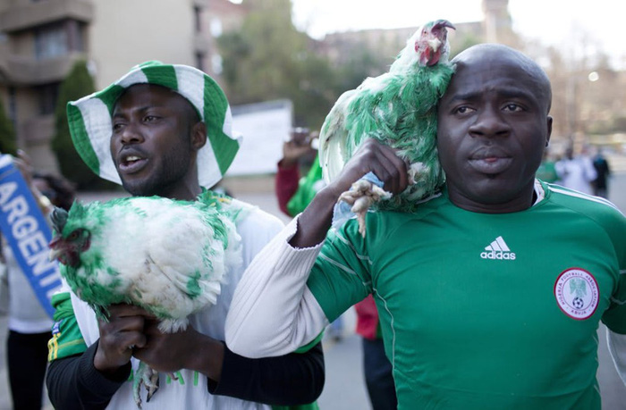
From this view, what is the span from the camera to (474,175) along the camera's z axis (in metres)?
1.42

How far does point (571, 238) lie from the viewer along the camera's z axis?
144cm

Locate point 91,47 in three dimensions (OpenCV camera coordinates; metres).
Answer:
(-10.36, -7.36, 23.88)

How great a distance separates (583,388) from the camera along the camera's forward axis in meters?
1.38

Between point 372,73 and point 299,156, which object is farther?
point 372,73

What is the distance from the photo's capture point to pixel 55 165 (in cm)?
2352

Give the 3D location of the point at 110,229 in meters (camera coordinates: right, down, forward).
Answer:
(-0.48, 0.06, 1.21)

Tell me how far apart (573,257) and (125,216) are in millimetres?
1192

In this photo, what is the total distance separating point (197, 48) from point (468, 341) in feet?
98.8

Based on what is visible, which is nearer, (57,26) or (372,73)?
(57,26)

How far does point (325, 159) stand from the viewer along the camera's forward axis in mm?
1592

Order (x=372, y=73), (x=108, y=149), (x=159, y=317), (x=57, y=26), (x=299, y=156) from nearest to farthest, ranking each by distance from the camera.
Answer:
1. (x=159, y=317)
2. (x=108, y=149)
3. (x=299, y=156)
4. (x=57, y=26)
5. (x=372, y=73)

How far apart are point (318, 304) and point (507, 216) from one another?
1.99ft

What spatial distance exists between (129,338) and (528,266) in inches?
43.0

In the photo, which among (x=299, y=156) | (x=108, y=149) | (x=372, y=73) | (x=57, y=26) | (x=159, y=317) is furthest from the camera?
(x=372, y=73)

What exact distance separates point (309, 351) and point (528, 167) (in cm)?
90

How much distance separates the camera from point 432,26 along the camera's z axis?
1369mm

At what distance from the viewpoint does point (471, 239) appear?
1445mm

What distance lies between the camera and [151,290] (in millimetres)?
1226

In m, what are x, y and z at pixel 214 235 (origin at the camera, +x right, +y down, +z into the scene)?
(-0.27, 0.08, 1.39)

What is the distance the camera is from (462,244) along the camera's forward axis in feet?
4.73

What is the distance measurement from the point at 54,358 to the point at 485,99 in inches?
62.0
